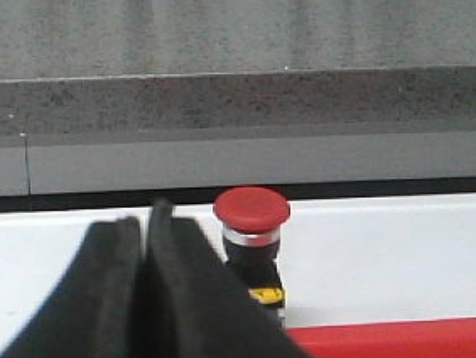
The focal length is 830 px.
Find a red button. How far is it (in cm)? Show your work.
Pixel: (254, 210)
Edges: (215, 209), (289, 209)
Size in pixels = 289 - 215 = 74 px
Physical size ≈ 3.7 cm
Depth = focal length × physical size / size in pixels = 830 × 3.7 / 74 = 41.5 cm
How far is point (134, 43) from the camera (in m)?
0.615
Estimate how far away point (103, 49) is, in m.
0.604
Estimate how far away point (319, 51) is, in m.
0.586
